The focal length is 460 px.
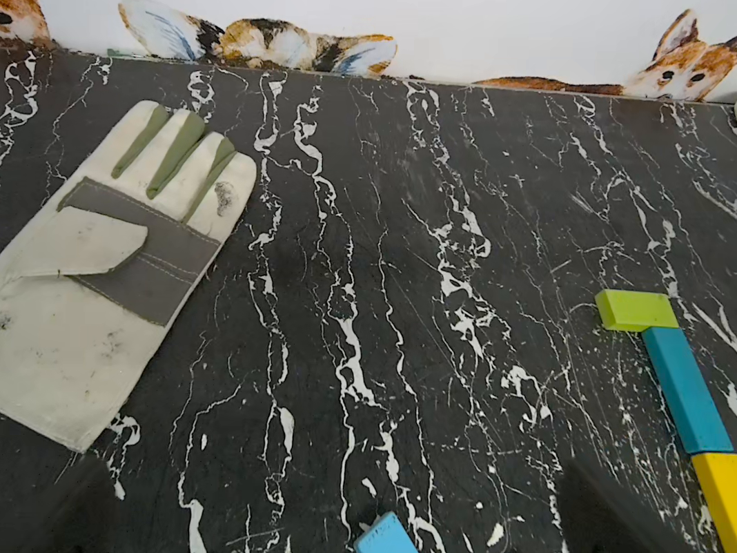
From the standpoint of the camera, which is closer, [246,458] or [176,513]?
[176,513]

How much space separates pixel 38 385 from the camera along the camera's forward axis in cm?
28.7

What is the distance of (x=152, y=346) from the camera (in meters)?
0.314

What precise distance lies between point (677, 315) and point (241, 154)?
414mm

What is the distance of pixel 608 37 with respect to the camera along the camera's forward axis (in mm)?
538

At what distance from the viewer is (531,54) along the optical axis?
54.0cm

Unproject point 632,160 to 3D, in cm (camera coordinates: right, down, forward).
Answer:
(29.4, -12.5, 53.0)

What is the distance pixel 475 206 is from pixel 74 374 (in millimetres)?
348

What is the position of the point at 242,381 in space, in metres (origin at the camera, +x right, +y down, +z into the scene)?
(-0.088, 0.066, 0.323)

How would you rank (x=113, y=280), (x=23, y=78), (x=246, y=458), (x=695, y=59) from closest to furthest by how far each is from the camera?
(x=246, y=458), (x=113, y=280), (x=23, y=78), (x=695, y=59)

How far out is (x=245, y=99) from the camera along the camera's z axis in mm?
437

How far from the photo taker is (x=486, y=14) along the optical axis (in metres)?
0.486

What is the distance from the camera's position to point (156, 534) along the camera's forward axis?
0.275 metres

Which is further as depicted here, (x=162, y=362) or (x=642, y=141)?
(x=642, y=141)

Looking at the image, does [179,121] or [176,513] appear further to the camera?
[179,121]

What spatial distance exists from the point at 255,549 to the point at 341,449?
0.239 ft

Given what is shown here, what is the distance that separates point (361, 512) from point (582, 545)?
0.233 meters

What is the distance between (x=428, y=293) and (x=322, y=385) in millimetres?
114

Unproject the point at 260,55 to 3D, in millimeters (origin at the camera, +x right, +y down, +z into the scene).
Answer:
(-120, -228, 480)

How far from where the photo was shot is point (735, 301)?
0.469 m

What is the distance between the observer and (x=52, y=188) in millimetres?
348

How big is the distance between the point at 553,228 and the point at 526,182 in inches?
2.04

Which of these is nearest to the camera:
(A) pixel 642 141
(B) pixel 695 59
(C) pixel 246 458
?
(C) pixel 246 458
